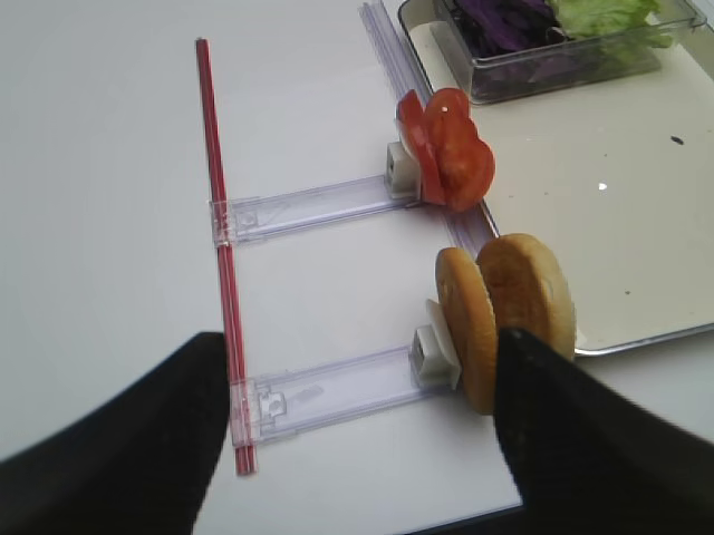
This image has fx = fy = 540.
**Question:** Give me the depth of pixel (36,225). Roughly is fine. Don't use digits.
**Answer:** Sixteen inches.

**Question:** In three-dimensional space, how far apart are pixel (695,54) and pixel (350,416)? Roughly is fine. Don't use digits.
**Answer:** Seventeen inches.

**Question:** From this vantage point, how far off is pixel (397,315)? Roughly is fine. Don't use digits.
**Answer:** Fourteen inches.

